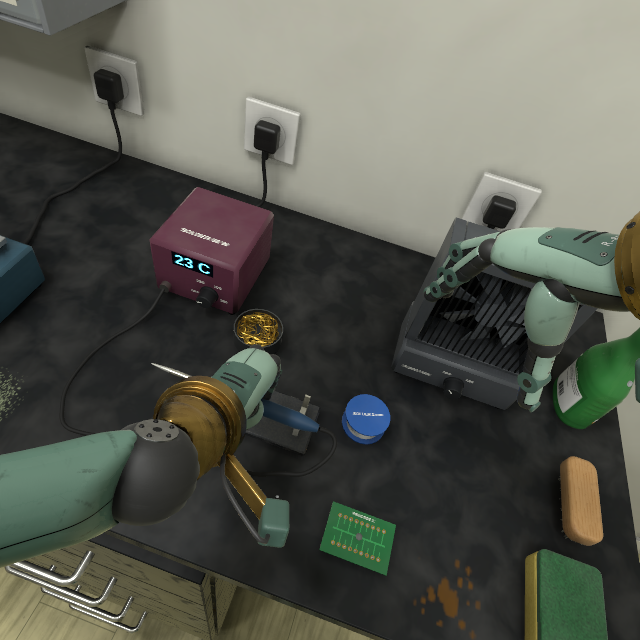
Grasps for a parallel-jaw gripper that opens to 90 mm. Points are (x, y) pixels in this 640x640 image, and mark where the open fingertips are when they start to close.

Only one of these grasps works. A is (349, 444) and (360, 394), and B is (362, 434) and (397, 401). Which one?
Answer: A

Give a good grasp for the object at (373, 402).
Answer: [[337, 406], [392, 437]]

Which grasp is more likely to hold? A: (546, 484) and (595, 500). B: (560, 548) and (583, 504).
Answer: A

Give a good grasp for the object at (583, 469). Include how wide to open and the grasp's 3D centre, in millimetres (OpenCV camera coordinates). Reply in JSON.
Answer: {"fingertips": [[537, 486], [605, 510]], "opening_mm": 81, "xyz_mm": [292, 207, 536]}

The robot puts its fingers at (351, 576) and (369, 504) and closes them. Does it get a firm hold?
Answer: Yes

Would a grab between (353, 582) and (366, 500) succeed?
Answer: Yes

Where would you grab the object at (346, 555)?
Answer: [[349, 576], [366, 503]]

